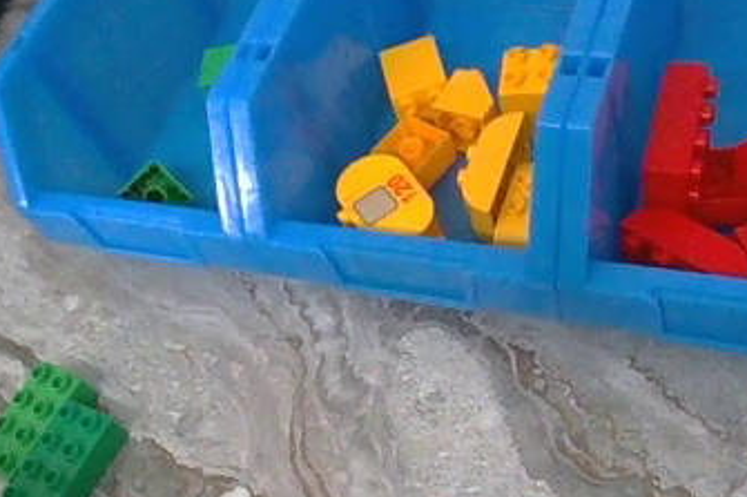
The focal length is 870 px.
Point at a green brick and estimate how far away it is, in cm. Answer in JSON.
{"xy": [52, 484], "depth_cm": 42.3}
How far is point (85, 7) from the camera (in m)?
0.485
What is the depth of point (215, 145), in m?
0.400
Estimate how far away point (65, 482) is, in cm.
42.7
